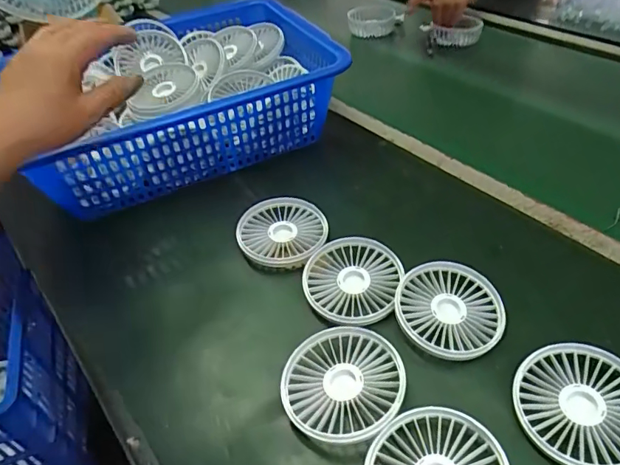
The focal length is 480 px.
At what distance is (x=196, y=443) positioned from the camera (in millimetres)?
345

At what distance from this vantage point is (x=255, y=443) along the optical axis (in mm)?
337

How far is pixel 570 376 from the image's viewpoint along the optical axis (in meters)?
0.341

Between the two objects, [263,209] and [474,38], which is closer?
[263,209]

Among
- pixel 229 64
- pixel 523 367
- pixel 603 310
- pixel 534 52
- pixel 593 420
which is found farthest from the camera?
pixel 534 52

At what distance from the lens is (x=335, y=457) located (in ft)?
1.077

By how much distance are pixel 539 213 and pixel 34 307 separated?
0.896 m

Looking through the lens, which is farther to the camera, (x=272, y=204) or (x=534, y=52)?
(x=534, y=52)

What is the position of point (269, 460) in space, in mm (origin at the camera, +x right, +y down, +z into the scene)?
(-27, 155, 328)

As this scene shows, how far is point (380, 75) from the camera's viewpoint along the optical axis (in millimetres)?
979

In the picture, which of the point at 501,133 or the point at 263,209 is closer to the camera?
the point at 263,209

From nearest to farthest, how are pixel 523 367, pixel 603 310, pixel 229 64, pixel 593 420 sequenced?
pixel 593 420 → pixel 523 367 → pixel 603 310 → pixel 229 64

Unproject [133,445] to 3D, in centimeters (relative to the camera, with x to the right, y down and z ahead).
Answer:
(-12.5, 15.2, 35.1)

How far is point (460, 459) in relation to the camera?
0.299m

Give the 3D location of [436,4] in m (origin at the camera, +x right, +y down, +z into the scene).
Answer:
(0.230, -0.413, 0.841)

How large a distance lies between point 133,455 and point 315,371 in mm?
140

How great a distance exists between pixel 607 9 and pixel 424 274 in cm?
74.3

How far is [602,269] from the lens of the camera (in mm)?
408

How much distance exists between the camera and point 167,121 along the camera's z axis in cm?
46.6

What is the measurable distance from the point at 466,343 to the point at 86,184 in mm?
389

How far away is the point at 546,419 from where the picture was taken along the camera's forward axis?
0.315 metres

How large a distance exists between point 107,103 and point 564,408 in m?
0.403

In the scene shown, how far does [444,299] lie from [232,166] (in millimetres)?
302
